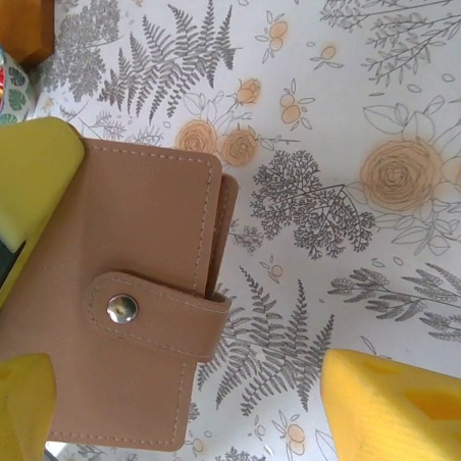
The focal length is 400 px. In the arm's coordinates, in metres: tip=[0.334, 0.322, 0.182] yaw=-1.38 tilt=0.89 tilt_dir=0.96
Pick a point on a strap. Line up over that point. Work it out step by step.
Strap: at (178, 322)
Spot straight below the gripper: (382, 317)
Gap right in the image ≈ -0.024 m
Gap up in the image ≈ 0.008 m
Image right, in the arm's axes = (cos(yaw), sin(yaw)) = (cos(-1.38), sin(-1.38)) = (0.190, -0.982)
Image up, in the arm's axes = (-sin(yaw), cos(yaw)) = (0.982, 0.190)
Move = gap right · image right + gap up · image up = -0.024 · (0.190, -0.982) + 0.008 · (0.982, 0.190) = (0.003, 0.025) m
Goal = tip + move = (0.334, 0.322) + (0.003, 0.025) = (0.337, 0.347) m
Distance to move = √(0.003² + 0.025²) = 0.025 m
Lined up to begin with (within 0.02 m)? 0.025 ≥ 0.02, so no
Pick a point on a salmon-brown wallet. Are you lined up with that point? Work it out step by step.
Salmon-brown wallet: at (136, 233)
Spot straight below the gripper: (382, 317)
Gap right in the image ≈ -0.031 m
Gap up in the image ≈ 0.036 m
Image right, in the arm's axes = (cos(yaw), sin(yaw)) = (cos(-1.38), sin(-1.38)) = (0.190, -0.982)
Image up, in the arm's axes = (-sin(yaw), cos(yaw)) = (0.982, 0.190)
Move = gap right · image right + gap up · image up = -0.031 · (0.190, -0.982) + 0.036 · (0.982, 0.190) = (0.029, 0.037) m
Goal = tip + move = (0.334, 0.322) + (0.029, 0.037) = (0.363, 0.359) m
Distance to move = √(0.029² + 0.037²) = 0.047 m
Lined up (within 0.02 m)? 0.047 ≥ 0.02, so no
